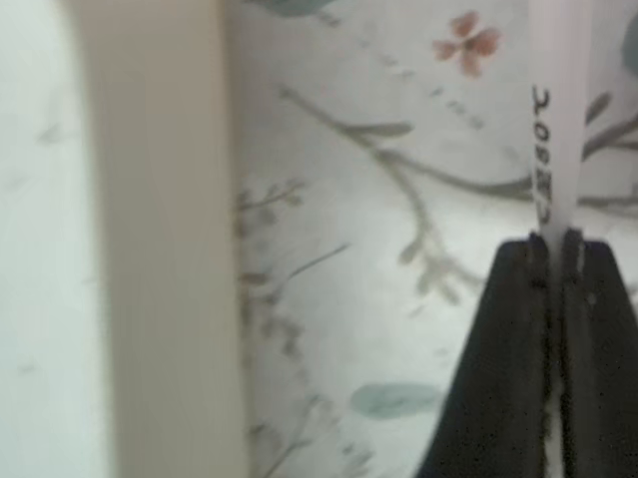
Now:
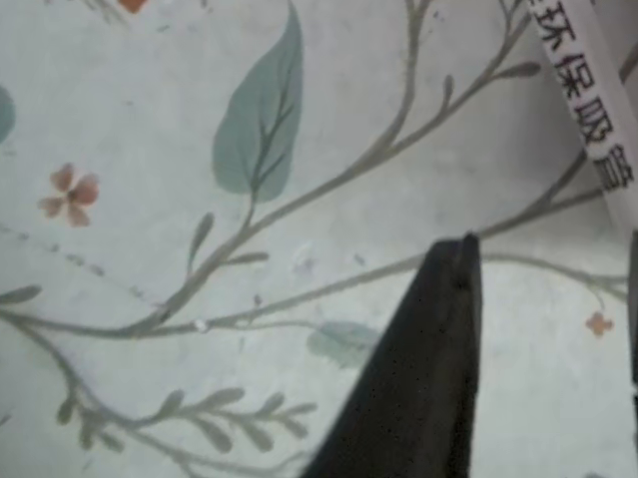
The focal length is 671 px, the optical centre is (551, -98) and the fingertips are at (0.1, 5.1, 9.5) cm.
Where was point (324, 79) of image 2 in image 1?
out of view
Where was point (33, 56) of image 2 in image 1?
out of view
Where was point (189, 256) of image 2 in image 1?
[576, 130]
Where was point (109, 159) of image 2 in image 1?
[516, 16]
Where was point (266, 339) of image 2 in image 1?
[634, 229]
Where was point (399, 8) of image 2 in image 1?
out of view
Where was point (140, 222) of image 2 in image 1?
[533, 84]
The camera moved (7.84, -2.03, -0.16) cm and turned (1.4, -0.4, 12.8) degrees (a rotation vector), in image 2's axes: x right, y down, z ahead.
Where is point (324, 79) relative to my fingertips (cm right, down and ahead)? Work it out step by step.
In image 1: out of view, so can't triangulate
Estimated depth: about 11.6 cm
Right of the camera: about -3.9 cm
Down from the camera: about 2.9 cm
Offset = (right, down, depth) - fingertips = (-3.9, 2.9, 11.6) - (0.1, 5.1, 9.5) = (-4.0, -2.2, 2.1) cm
Would closing now pinch that exact spot? no
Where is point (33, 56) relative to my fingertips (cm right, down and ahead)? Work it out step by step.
In image 1: out of view, so can't triangulate
Estimated depth: about 11.9 cm
Right of the camera = (x - centre x) * depth / focal length = (33 - 551) * 11.9 / 671 = -9.2 cm
Down from the camera = (y - centre y) * depth / focal length = (56 - (-98)) * 11.9 / 671 = 2.7 cm
Offset = (right, down, depth) - fingertips = (-9.2, 2.7, 11.9) - (0.1, 5.1, 9.5) = (-9.3, -2.4, 2.4) cm
Would closing now pinch that exact spot? no
